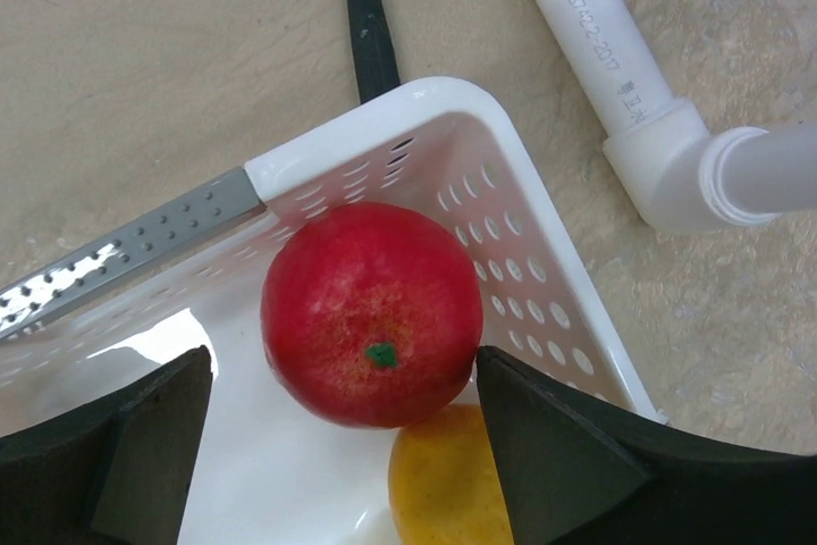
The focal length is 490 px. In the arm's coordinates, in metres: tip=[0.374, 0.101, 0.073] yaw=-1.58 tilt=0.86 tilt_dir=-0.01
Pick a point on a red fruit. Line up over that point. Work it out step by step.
Red fruit: at (370, 292)
Going straight down, the gripper lands at: (344, 366)
Gap right in the picture ~ 0.008 m
Gap up in the picture ~ 0.021 m
Picture right, in the arm's axes = (cos(yaw), sin(yaw)) = (cos(-1.58), sin(-1.58)) = (-0.009, -1.000)
Picture up, in the arm's axes = (-sin(yaw), cos(yaw)) = (1.000, -0.009)
Move = gap right * picture right + gap up * picture up = 0.008 * (-0.009, -1.000) + 0.021 * (1.000, -0.009) = (0.021, -0.008) m
Goal = tip + move = (0.374, 0.101) + (0.021, -0.008) = (0.395, 0.093) m
Distance to move = sqrt(0.021**2 + (-0.008)**2) = 0.022 m
Already lined up (within 0.02 m)? 0.022 >= 0.02, so no
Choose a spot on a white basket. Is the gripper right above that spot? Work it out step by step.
White basket: at (423, 152)
Going straight down, the gripper lands at: (344, 366)
Gap right in the picture ~ 0.024 m
Gap up in the picture ~ 0.065 m
Picture right, in the arm's axes = (cos(yaw), sin(yaw)) = (cos(-1.58), sin(-1.58)) = (-0.009, -1.000)
Picture up, in the arm's axes = (-sin(yaw), cos(yaw)) = (1.000, -0.009)
Move = gap right * picture right + gap up * picture up = 0.024 * (-0.009, -1.000) + 0.065 * (1.000, -0.009) = (0.065, -0.025) m
Goal = tip + move = (0.374, 0.101) + (0.065, -0.025) = (0.439, 0.076) m
Distance to move = sqrt(0.065**2 + (-0.025)**2) = 0.070 m
Lined up (within 0.02 m)? 0.070 >= 0.02, so no
